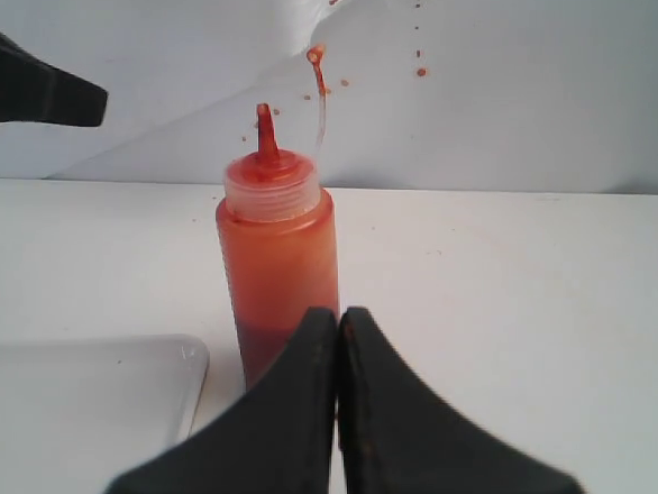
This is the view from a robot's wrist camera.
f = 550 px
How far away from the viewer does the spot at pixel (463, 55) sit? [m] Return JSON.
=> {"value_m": 0.623}
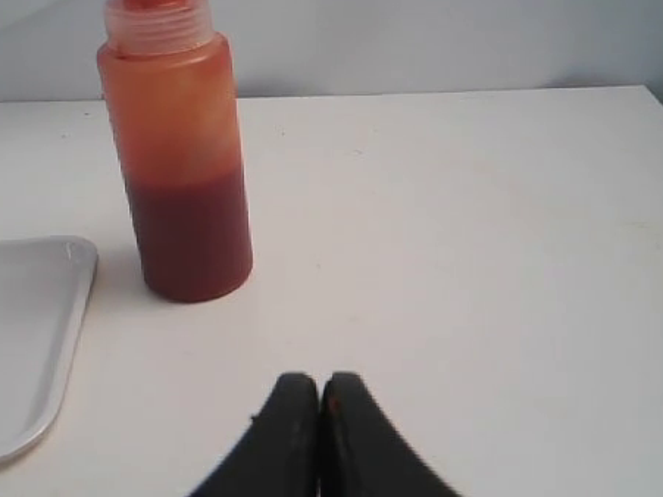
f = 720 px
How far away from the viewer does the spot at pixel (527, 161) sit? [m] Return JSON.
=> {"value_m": 0.640}
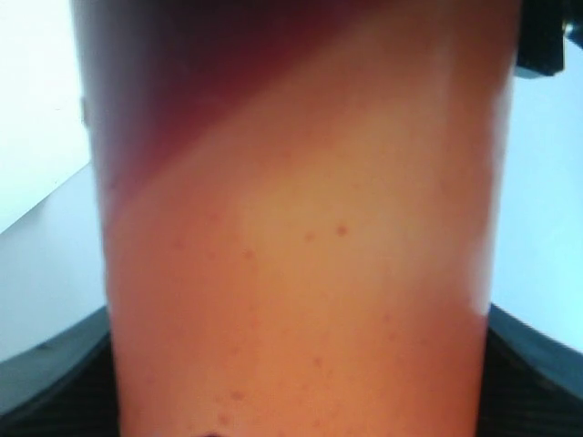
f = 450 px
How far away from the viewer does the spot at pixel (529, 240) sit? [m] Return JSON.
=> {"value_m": 0.444}
